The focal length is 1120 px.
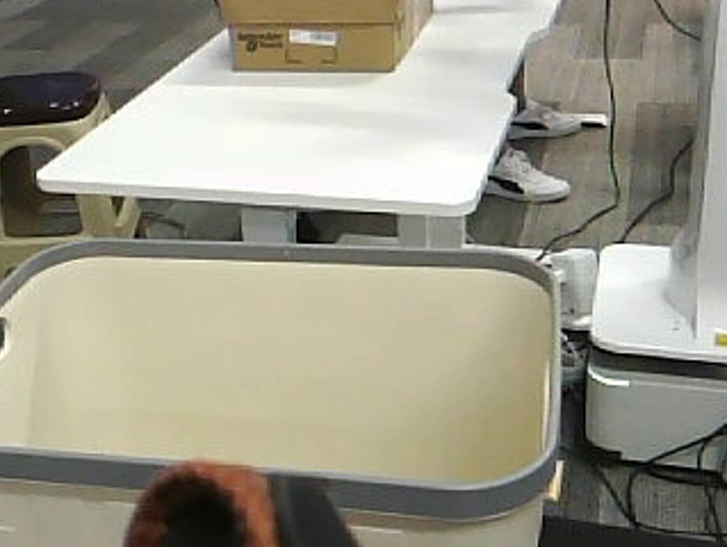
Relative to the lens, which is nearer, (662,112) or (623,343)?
(623,343)

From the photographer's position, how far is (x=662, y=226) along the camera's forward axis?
120.55 inches

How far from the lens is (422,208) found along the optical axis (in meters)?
1.36

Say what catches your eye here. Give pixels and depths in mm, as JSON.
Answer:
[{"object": "towel", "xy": [188, 507], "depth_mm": 107}]

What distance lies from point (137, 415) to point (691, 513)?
4.529ft

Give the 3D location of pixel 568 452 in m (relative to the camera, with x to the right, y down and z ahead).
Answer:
(0.370, 0.326, 2.099)

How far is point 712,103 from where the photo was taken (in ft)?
6.02

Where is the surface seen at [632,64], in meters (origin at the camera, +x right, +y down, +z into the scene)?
(0.986, -0.772, 4.283)

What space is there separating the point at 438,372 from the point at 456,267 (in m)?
0.07

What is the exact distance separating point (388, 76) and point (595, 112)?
2176mm

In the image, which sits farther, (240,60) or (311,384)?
(240,60)

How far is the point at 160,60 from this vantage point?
489.5 cm

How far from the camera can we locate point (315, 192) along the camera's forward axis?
141.8 centimetres

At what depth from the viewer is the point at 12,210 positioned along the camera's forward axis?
9.681ft

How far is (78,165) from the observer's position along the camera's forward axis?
1.57 m

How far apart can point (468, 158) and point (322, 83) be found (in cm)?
43.3

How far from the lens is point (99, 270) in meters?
0.79

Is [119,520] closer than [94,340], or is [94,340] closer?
[119,520]
